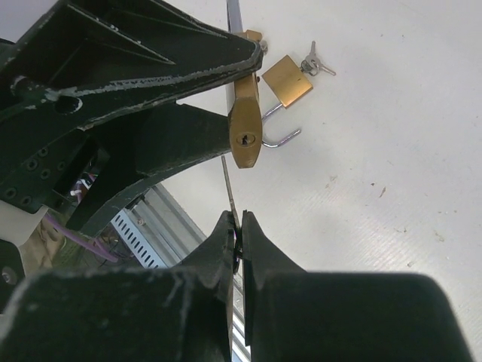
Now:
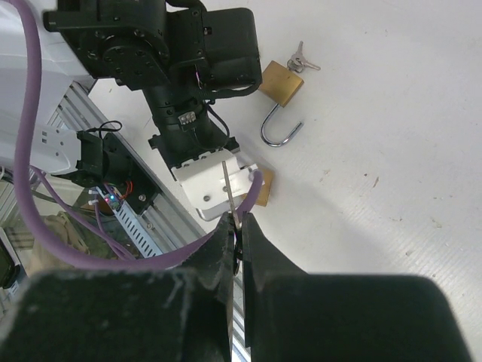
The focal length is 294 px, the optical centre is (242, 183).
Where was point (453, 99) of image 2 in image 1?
[465, 114]
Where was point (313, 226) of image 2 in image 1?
[317, 233]
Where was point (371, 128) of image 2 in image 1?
[381, 137]
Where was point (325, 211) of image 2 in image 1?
[330, 218]
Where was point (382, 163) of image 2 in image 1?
[390, 173]
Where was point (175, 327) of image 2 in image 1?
on the gripper
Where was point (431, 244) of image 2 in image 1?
[432, 257]
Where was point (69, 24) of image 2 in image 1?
moved
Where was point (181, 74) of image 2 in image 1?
moved
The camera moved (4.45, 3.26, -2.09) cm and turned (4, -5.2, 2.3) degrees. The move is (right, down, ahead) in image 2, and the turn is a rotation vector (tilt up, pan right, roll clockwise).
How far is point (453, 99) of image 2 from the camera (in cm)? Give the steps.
Match in image 1: (465, 114)
Lens distortion: small
Corrected for the turn = (465, 114) rotated by (-4, 5.2, -2.3) degrees = (503, 121)
Shift in x = 503 − 453 = 50 px
Pixels from centre = 503 − 242 = 261 px
Depth = (focal length × move right − pixels from centre × move ahead) ÷ shift = (294 × 4.45 − 261 × (-2.09)) ÷ 50 = (1308.3 − (-545.49)) ÷ 50 = 1853.79 ÷ 50 = 37.1 cm
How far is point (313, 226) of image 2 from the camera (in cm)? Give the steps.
Match in image 1: (317, 233)
Lens distortion: small
Corrected for the turn = (317, 233) rotated by (-4, 5.2, -2.3) degrees = (350, 252)
Shift in x = 350 − 313 = 37 px
Pixels from centre = 350 − 242 = 108 px
Depth = (focal length × move right − pixels from centre × move ahead) ÷ shift = (294 × 4.45 − 108 × (-2.09)) ÷ 37 = (1308.3 − (-225.72)) ÷ 37 = 1534.02 ÷ 37 = 41.5 cm
